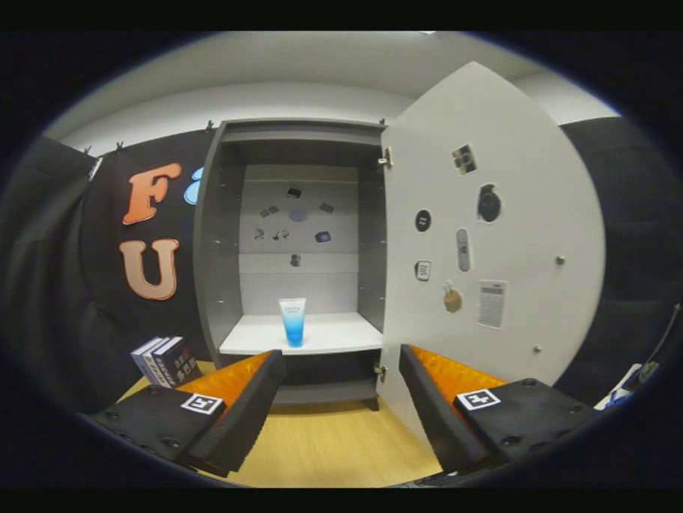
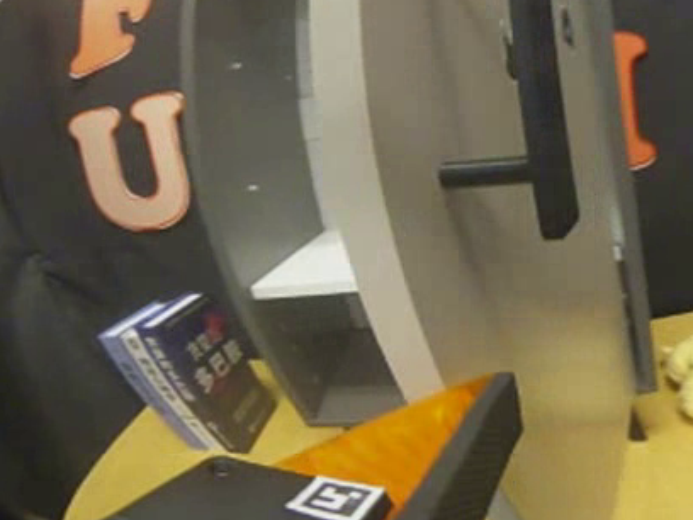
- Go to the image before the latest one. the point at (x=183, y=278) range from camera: 85.4cm
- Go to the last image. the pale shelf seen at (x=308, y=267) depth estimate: 70.8cm
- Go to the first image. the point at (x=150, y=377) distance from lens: 45.1cm
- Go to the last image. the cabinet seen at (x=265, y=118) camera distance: 71.3cm
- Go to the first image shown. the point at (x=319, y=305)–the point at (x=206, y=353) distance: 58.1cm
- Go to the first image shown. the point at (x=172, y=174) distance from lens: 84.8cm
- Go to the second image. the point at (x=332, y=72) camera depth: 13.5cm
